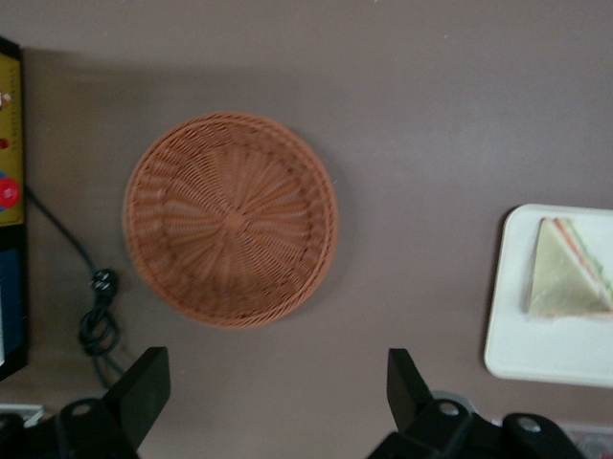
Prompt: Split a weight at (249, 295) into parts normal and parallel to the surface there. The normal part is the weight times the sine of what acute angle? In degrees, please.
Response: 54 deg

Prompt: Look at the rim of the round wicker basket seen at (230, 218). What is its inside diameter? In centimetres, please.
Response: 27.6 cm

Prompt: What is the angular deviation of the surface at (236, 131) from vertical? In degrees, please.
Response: 37 deg

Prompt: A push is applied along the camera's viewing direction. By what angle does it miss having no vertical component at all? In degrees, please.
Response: 83 deg

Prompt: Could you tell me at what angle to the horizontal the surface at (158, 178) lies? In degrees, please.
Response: 54 deg

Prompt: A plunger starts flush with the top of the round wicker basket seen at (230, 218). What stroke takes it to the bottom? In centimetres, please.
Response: 4.7 cm

